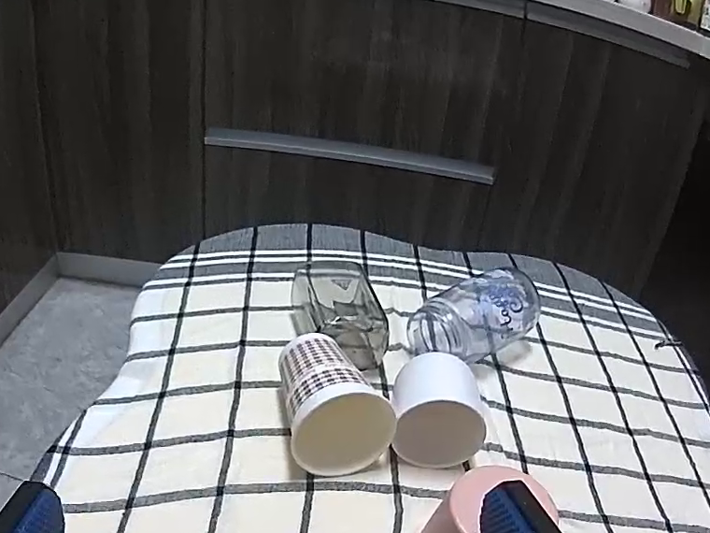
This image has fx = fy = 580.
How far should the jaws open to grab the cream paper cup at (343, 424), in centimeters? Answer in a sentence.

The physical width of the cream paper cup at (343, 424) comes out to 6.4 cm.

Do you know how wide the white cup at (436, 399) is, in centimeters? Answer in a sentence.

Width-wise, the white cup at (436, 399) comes in at 6.1 cm.

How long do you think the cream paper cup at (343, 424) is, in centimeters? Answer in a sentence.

Lengthwise, the cream paper cup at (343, 424) comes in at around 10.1 cm.

